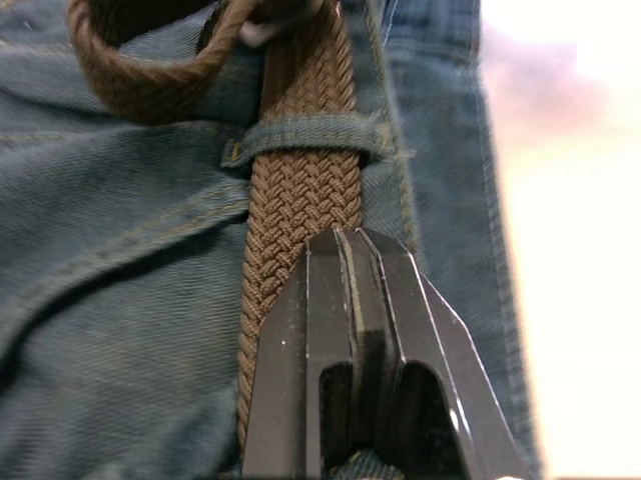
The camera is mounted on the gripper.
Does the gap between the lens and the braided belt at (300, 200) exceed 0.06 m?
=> yes
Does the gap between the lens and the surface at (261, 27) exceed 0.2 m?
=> no
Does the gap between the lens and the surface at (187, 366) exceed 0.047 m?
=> yes
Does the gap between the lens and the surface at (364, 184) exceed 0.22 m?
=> no
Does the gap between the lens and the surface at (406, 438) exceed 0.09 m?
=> no
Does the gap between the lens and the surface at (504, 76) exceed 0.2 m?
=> no
